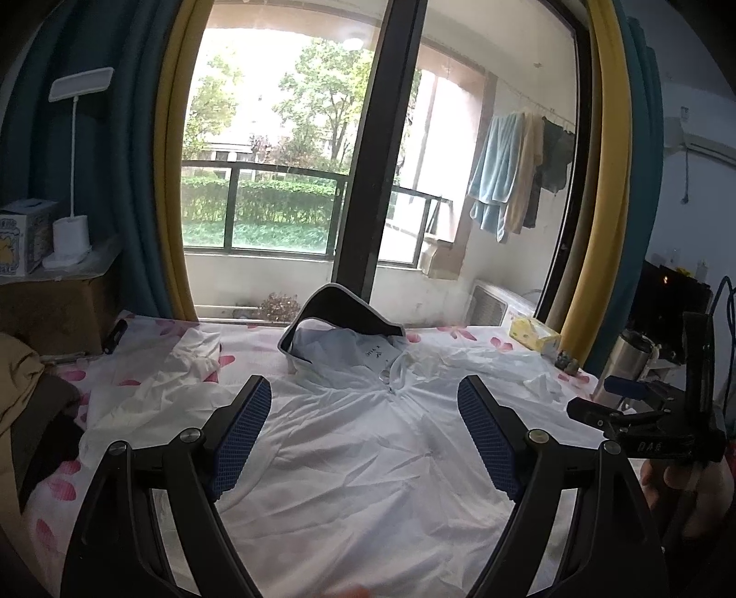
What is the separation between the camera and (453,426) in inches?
13.31

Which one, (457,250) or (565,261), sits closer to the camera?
(565,261)

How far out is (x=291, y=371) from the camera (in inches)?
15.74

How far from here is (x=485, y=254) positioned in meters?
2.275

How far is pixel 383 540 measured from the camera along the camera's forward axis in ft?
0.607

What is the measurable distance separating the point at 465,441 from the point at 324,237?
1.817 meters

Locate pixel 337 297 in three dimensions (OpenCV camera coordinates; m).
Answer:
(-0.049, -0.007, 0.499)

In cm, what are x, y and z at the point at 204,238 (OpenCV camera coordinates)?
(-110.3, -42.9, 169.4)

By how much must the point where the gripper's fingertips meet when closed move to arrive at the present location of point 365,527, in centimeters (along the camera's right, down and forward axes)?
(0.0, 16.9, 6.6)

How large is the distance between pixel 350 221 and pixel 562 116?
1.812 m

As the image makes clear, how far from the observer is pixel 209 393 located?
1.029ft

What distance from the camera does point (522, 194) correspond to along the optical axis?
49.19 inches

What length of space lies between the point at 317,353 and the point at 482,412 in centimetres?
36.4

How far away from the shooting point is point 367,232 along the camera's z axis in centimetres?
59.2

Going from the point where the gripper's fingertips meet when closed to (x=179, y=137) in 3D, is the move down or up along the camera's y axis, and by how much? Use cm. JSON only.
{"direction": "up", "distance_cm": 27.1}

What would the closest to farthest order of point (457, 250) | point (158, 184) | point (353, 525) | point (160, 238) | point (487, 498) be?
point (353, 525) < point (487, 498) < point (158, 184) < point (160, 238) < point (457, 250)

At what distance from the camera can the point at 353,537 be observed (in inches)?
7.28

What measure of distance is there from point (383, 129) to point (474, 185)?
1.329m

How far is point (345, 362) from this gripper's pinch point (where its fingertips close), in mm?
316

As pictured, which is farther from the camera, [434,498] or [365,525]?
[434,498]

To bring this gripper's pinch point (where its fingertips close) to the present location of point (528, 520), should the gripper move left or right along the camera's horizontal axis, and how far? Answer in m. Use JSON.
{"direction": "right", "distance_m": 0.037}

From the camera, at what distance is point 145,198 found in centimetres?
31.8

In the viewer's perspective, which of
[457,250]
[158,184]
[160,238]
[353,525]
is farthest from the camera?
[457,250]

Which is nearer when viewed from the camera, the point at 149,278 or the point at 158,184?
the point at 158,184

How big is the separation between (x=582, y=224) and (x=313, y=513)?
99.0 centimetres

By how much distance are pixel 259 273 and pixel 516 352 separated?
5.402 feet

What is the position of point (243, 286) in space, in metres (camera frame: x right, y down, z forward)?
(-0.823, -0.099, 1.790)
